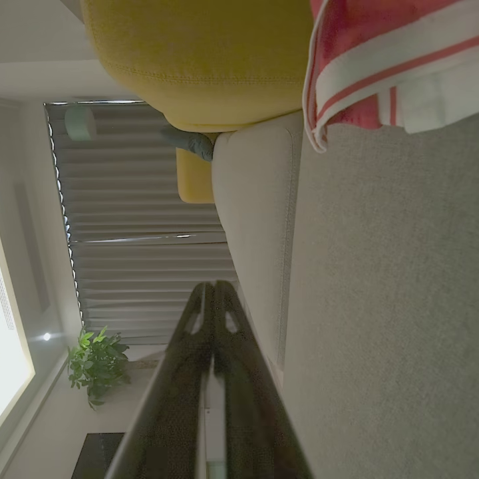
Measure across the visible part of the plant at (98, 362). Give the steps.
Physical size ≈ 75.2 cm
Edges: (97, 335), (100, 405)
Size in the image = √((100 − 97)² + (405 − 335)²) = 70 px
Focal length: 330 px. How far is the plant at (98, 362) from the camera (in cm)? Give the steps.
Distance = focal length × physical size ÷ size in the image = 330 × 75.2 ÷ 70 = 354.5 cm
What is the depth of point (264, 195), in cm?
69.6
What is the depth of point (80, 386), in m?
3.65
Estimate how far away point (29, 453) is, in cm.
293.1
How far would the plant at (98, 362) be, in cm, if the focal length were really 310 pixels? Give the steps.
Distance = focal length × physical size ÷ size in the image = 310 × 75.2 ÷ 70 = 333.0 cm
